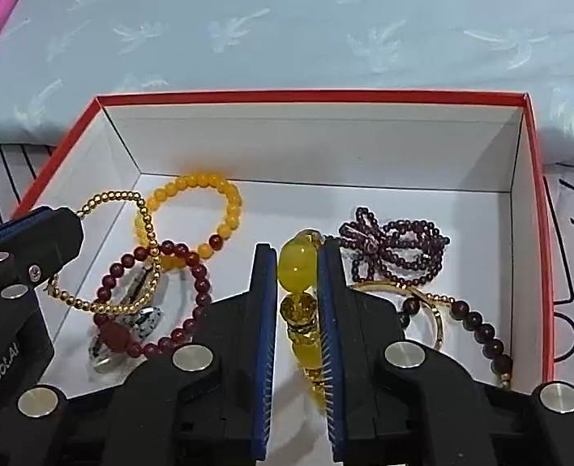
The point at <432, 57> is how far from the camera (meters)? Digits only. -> 0.27
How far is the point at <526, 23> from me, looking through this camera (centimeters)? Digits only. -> 26
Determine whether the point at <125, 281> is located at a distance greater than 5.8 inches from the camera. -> yes
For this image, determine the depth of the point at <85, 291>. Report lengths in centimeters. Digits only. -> 26
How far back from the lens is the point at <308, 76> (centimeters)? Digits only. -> 28
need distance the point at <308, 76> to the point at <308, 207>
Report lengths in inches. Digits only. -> 3
